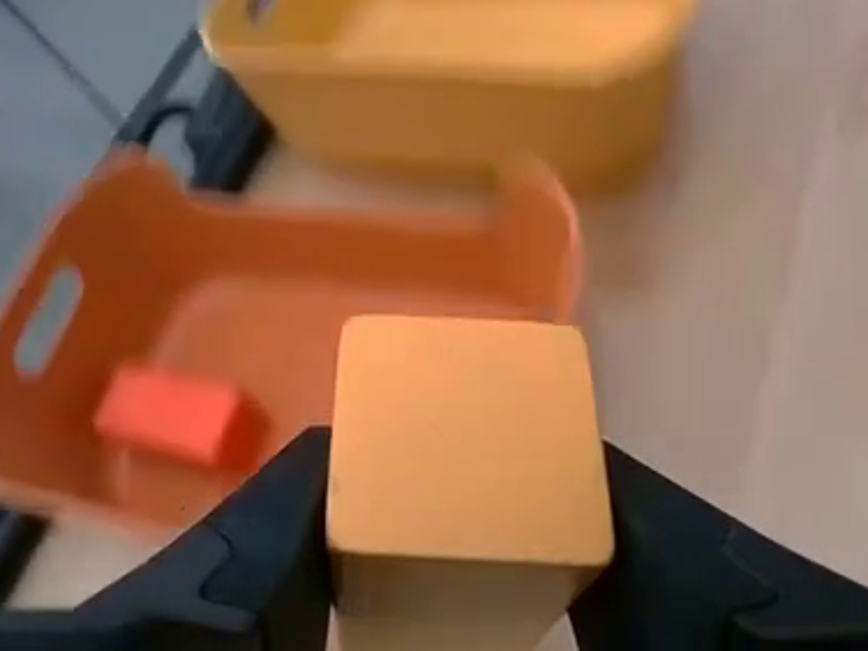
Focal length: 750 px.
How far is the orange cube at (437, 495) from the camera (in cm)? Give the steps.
Physical size ≈ 3.0 cm
Edge pixels: (329, 492), (610, 501)
Size in the image = sqrt((610 - 329)^2 + (501 - 492)^2) = 281 px
Depth = focal length * physical size / size in the image = 750 * 3.0 / 281 = 8.0 cm
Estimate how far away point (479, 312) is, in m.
0.305
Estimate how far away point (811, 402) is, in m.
0.257
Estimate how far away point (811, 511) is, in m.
0.241
